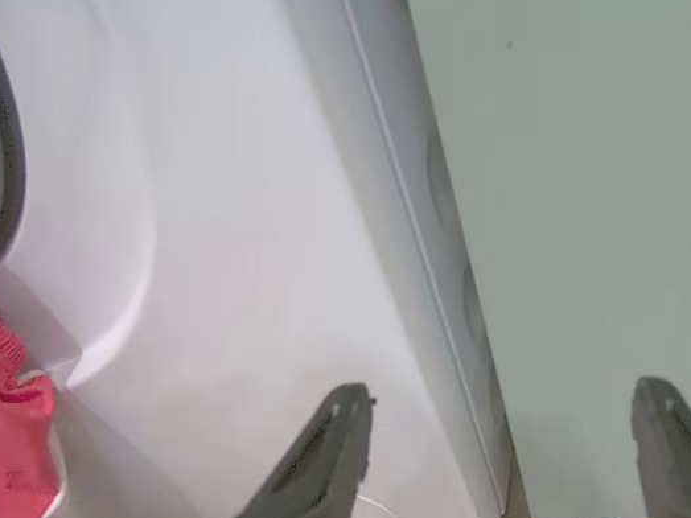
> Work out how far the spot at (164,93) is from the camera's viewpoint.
Estimated at 0.260 meters.
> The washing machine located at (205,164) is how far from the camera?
About 0.278 meters.
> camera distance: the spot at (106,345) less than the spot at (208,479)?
yes
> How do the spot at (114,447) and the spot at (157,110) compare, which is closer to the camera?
Closer: the spot at (157,110)
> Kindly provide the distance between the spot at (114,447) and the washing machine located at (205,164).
It's about 0.263 meters.
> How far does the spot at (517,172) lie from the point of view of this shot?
Somewhere near 0.245 meters.
